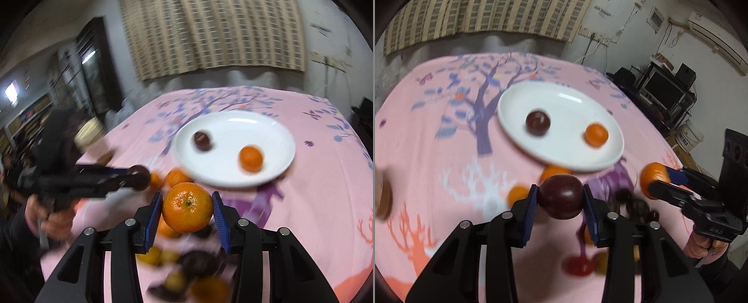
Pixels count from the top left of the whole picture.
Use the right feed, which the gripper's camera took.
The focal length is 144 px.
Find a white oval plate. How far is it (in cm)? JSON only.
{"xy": [575, 105], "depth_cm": 34.6}
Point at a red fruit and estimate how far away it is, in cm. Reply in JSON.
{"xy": [577, 266], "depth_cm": 11.7}
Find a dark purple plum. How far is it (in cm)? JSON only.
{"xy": [560, 197], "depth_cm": 10.0}
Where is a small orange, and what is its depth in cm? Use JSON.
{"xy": [595, 135], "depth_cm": 24.8}
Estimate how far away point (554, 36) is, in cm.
71.2
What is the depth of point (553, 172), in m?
0.173
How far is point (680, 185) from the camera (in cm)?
13.1
